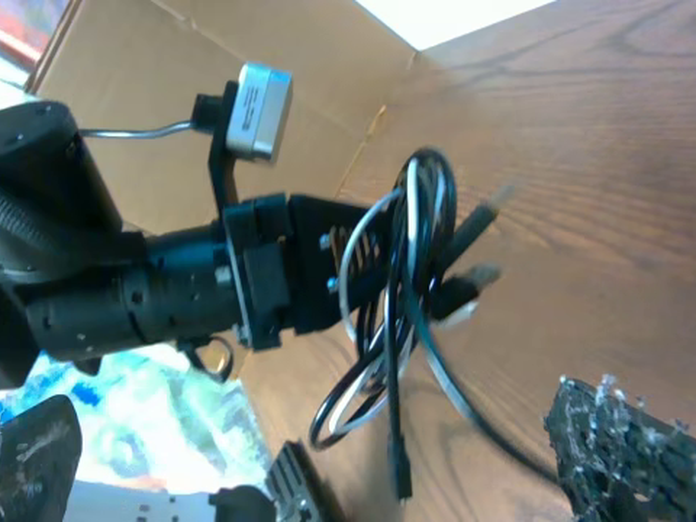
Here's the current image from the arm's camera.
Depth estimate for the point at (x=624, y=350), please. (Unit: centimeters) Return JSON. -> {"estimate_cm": 39}
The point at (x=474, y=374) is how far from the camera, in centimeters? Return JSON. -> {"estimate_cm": 49}
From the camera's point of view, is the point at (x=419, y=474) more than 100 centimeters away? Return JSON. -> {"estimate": false}
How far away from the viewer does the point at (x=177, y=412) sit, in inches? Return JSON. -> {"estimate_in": 40}
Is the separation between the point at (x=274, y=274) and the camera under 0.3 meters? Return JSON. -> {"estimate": true}
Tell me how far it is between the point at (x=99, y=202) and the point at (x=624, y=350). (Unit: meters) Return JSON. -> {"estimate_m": 0.39}
